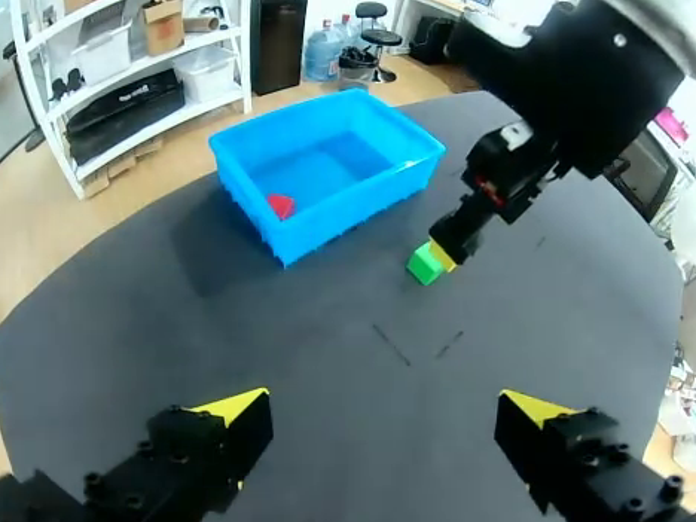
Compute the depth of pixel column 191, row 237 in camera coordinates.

32.3 centimeters

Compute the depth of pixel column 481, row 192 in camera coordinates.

13.2 centimeters

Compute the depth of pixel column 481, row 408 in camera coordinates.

25.1 centimeters

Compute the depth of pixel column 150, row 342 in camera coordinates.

25.4 centimeters

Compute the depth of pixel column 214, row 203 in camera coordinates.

35.3 centimeters

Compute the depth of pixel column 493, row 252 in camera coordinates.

35.6 centimeters

